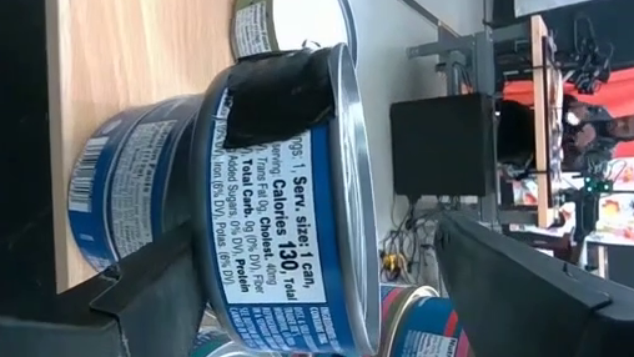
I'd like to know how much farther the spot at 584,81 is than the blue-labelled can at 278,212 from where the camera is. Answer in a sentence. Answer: The spot at 584,81 sits deeper in the scene than the blue-labelled can at 278,212, by 2.67m.
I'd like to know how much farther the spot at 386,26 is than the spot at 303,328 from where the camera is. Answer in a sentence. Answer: The spot at 386,26 sits deeper in the scene than the spot at 303,328, by 2.43m.
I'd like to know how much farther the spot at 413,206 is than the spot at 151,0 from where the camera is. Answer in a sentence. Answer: The spot at 413,206 sits deeper in the scene than the spot at 151,0, by 2.61m.
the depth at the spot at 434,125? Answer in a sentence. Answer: The z-distance from the camera to the spot at 434,125 is 2.40m.
